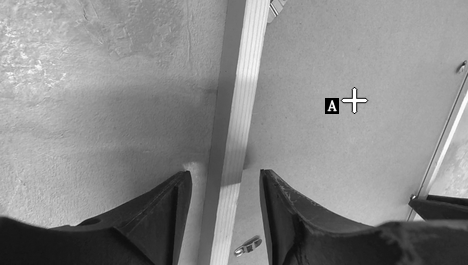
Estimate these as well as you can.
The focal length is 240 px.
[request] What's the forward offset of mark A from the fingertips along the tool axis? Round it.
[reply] 7 centimetres
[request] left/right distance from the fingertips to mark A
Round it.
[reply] right by 11 centimetres
